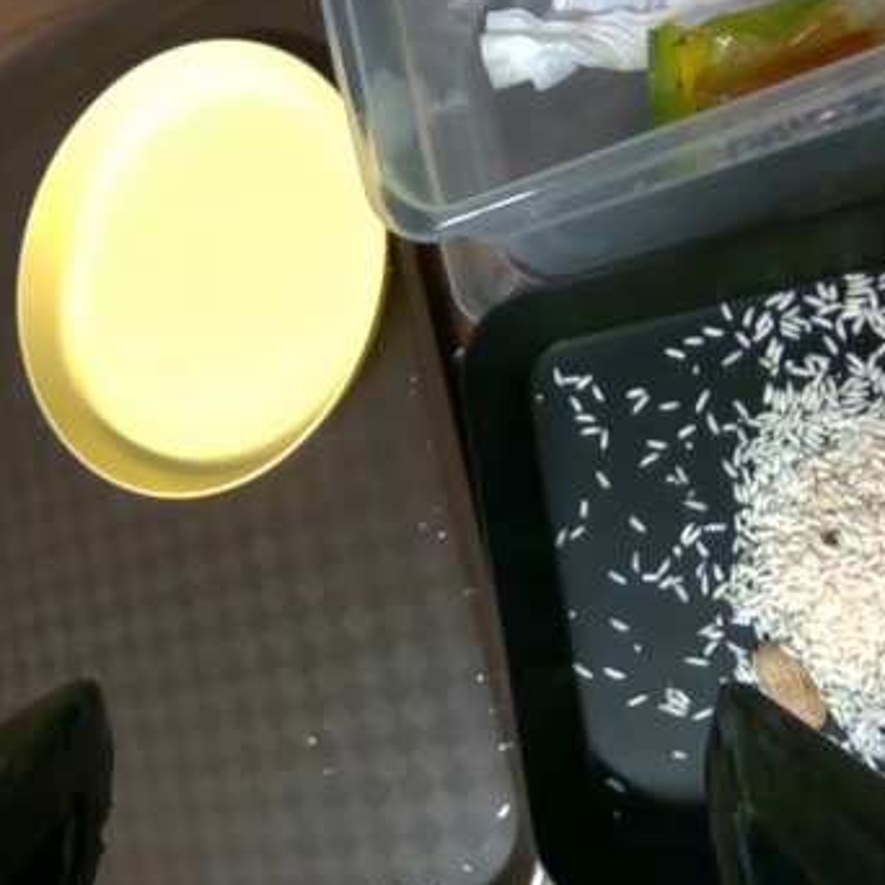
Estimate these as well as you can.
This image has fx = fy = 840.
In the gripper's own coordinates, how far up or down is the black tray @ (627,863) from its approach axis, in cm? Down 16 centimeters
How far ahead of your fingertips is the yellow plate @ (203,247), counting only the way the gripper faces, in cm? 29 centimeters
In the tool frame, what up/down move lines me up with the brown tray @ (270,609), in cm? Down 13 centimeters
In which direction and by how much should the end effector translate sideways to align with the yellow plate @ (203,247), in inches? Left 3 inches
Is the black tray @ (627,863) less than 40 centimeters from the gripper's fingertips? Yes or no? Yes
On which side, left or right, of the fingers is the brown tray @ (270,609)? Left
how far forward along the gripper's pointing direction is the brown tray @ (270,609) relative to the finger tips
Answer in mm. 207 millimeters
